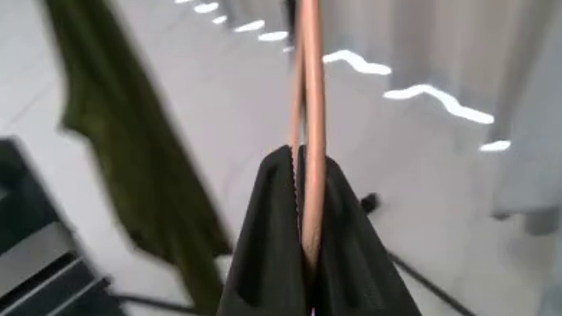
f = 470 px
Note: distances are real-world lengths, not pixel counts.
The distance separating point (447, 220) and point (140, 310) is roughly 35.9in.
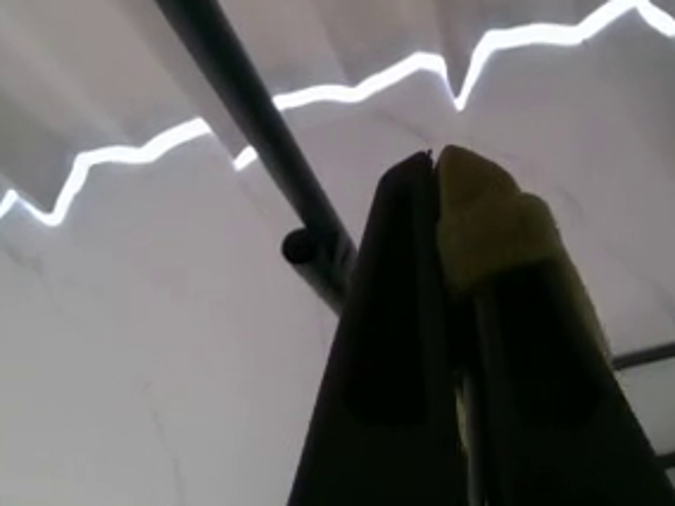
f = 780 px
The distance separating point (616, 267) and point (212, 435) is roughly 26.8in.
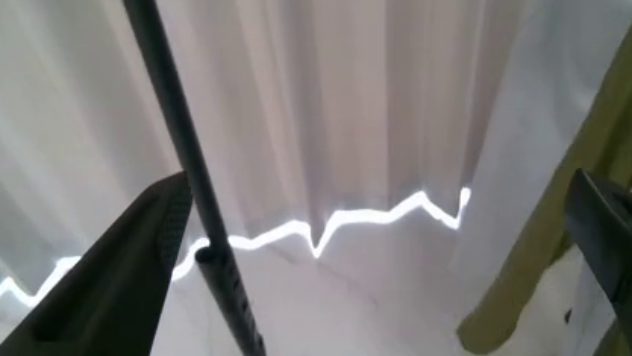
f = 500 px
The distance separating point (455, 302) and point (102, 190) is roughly 36.9in.
